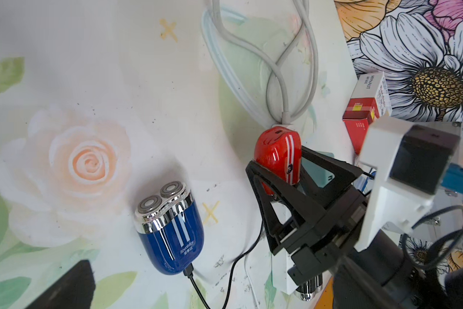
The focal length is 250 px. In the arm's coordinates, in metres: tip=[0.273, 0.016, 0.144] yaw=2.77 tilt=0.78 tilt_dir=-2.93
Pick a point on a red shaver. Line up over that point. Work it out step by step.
Red shaver: pixel (278, 146)
Where the gripper would land: (108, 191)
Gap right in the image ≈ 0.143 m
Gap up in the image ≈ 0.030 m
Image right, in the arm's axes = (cos(yaw), sin(yaw)) = (cos(2.77), sin(2.77)) = (-0.932, 0.363)
Image up, in the arm's axes = (-sin(yaw), cos(yaw)) = (-0.363, -0.932)
Move = gap right × image right + gap up × image up = 0.143 × (-0.932, 0.363) + 0.030 × (-0.363, -0.932) = (-0.144, 0.024) m
New position = tip + move = (0.273, 0.016) + (-0.144, 0.024) = (0.129, 0.040) m
Length of the move = √((-0.144)² + 0.024²) = 0.146 m
Already lined up (within 0.02 m)? 0.146 ≥ 0.02, so no
